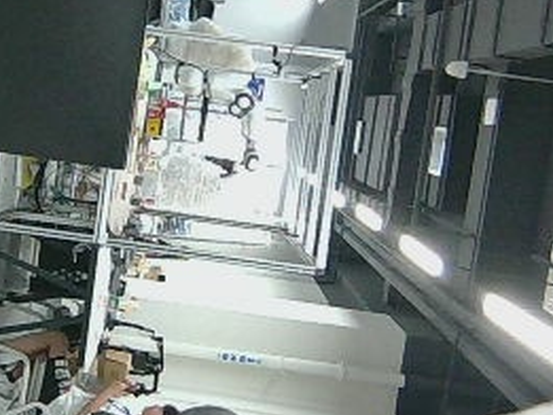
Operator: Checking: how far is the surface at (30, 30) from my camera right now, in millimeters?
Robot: 741 millimeters.
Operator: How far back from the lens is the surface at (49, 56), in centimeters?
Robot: 74.5 centimeters.
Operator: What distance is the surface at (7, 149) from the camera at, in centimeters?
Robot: 75.9 centimeters.
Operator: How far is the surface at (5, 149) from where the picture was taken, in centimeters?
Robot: 75.9 centimeters.
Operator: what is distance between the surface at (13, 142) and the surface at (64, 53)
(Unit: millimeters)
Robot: 81 millimeters.
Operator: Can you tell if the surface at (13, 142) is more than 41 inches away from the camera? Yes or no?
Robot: No.
